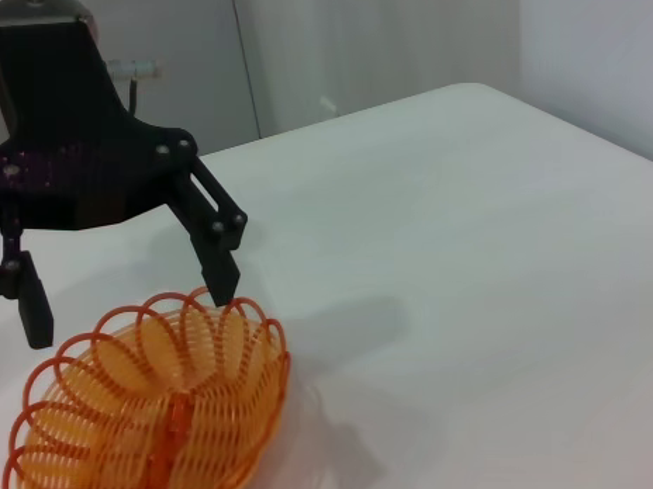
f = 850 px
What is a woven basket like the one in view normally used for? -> Holding or carrying small items
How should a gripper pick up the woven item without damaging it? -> Grip the rim gently
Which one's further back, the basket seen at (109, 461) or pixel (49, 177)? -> the basket seen at (109, 461)
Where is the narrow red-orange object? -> In the basket
